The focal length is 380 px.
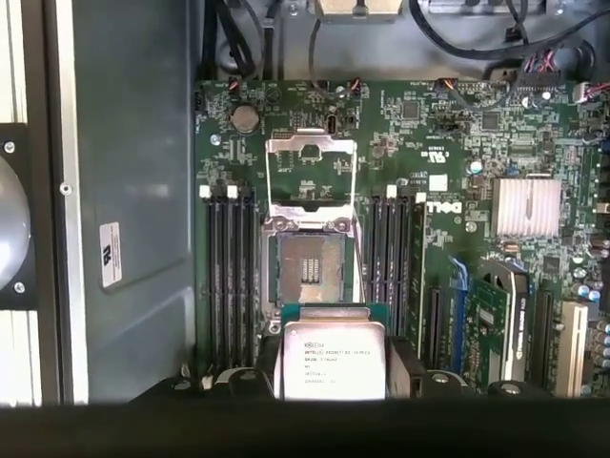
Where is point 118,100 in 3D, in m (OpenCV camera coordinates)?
(-0.088, -0.063, 0.176)

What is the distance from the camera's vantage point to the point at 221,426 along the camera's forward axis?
0.082 meters

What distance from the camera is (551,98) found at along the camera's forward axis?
0.886ft

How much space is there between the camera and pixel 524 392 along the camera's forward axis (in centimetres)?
13.1

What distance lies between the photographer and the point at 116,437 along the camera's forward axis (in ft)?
0.255

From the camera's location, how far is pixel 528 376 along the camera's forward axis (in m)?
0.289

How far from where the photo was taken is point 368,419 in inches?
3.35

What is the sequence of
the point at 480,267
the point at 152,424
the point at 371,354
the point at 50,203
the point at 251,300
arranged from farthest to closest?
the point at 251,300, the point at 480,267, the point at 371,354, the point at 50,203, the point at 152,424

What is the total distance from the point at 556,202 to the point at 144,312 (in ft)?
0.948

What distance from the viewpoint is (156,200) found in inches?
9.13

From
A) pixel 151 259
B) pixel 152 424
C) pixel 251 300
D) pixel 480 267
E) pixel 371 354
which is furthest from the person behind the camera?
pixel 251 300

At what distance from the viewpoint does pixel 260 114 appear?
283 mm

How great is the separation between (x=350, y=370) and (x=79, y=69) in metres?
0.172

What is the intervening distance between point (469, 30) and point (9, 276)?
42.4 cm

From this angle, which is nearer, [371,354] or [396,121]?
[371,354]

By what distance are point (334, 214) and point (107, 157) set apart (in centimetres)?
15.6

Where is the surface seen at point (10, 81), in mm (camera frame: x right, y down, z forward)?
(-246, -127, 312)

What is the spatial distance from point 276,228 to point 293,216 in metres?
0.016

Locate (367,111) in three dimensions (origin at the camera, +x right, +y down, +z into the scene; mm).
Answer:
(46, -91, 279)

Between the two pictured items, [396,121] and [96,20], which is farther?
[396,121]

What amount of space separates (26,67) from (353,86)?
0.188m

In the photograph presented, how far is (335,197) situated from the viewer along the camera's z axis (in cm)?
28.6
